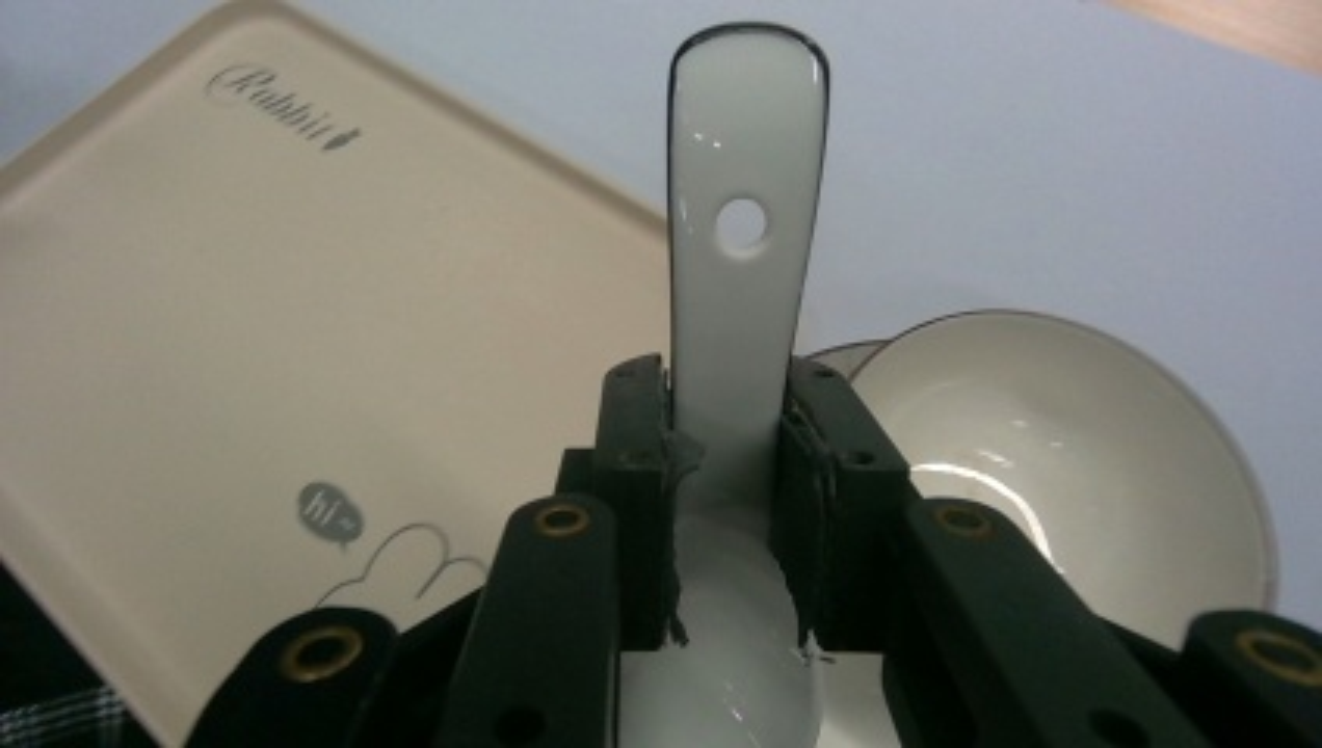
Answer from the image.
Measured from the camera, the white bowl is 8.1 inches away.
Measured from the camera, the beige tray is 11.8 inches away.
